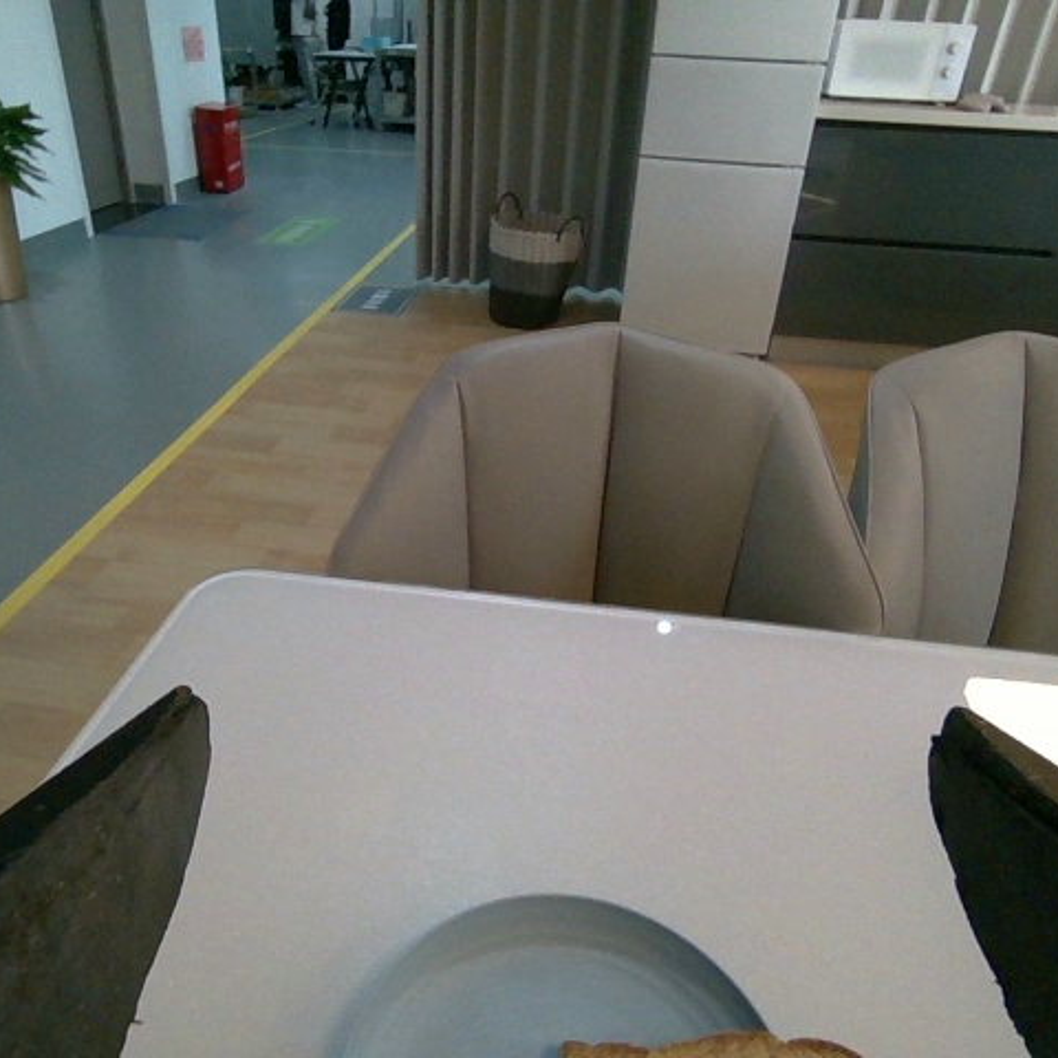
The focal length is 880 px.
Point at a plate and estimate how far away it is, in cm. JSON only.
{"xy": [488, 984], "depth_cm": 44.0}
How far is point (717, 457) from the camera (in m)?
0.81
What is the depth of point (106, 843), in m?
0.08
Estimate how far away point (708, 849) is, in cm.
52.1
